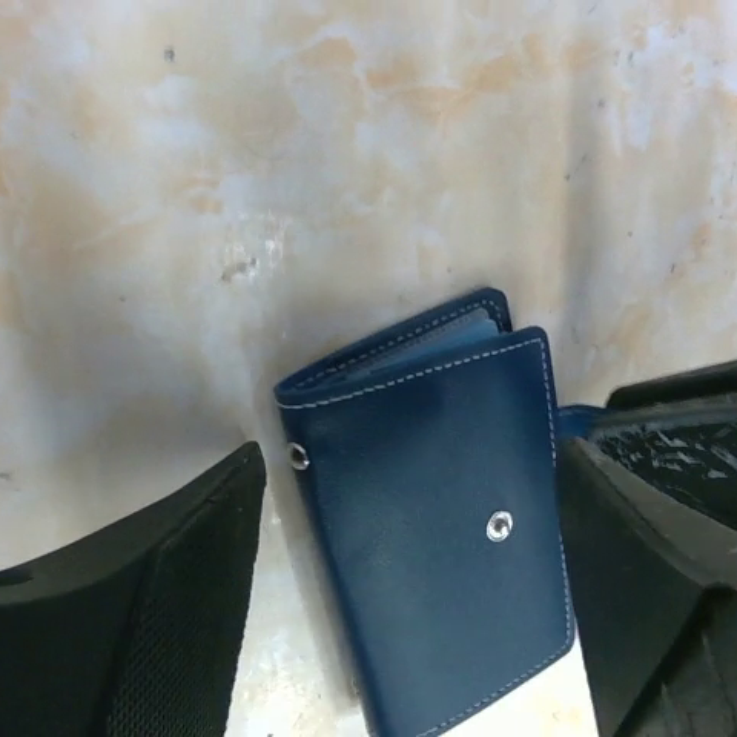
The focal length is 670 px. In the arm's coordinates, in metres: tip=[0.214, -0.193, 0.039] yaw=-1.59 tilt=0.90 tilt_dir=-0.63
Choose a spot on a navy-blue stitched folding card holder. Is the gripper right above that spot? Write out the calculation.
Navy-blue stitched folding card holder: pixel (419, 413)
Where the gripper would land: (380, 440)
Offset right in the picture ≈ 0.011 m
Offset up in the picture ≈ 0.005 m
Picture right, in the arm's axes = (cos(yaw), sin(yaw)) = (cos(-1.59), sin(-1.59)) = (-0.019, -1.000)
Picture up, in the arm's axes = (-sin(yaw), cos(yaw)) = (1.000, -0.019)
Move = offset right × picture right + offset up × picture up = 0.011 × (-0.019, -1.000) + 0.005 × (1.000, -0.019) = (0.005, -0.011) m
Target = tip + move = (0.214, -0.193) + (0.005, -0.011) = (0.219, -0.204) m
Distance to move = √(0.005² + (-0.011)²) = 0.012 m
Lined up (within 0.02 m)? 0.012 < 0.02, so yes
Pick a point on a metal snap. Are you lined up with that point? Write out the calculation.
Metal snap: pixel (501, 521)
Where the gripper would land: (380, 440)
Offset right in the picture ≈ 0.037 m
Offset up in the picture ≈ -0.028 m
Picture right, in the arm's axes = (cos(yaw), sin(yaw)) = (cos(-1.59), sin(-1.59)) = (-0.019, -1.000)
Picture up, in the arm's axes = (-sin(yaw), cos(yaw)) = (1.000, -0.019)
Move = offset right × picture right + offset up × picture up = 0.037 × (-0.019, -1.000) + (-0.028) × (1.000, -0.019) = (-0.029, -0.036) m
Target = tip + move = (0.214, -0.193) + (-0.029, -0.036) = (0.185, -0.229) m
Distance to move = √((-0.029)² + (-0.036)²) = 0.046 m
Lined up (within 0.02 m)? 0.046 ≥ 0.02, so no
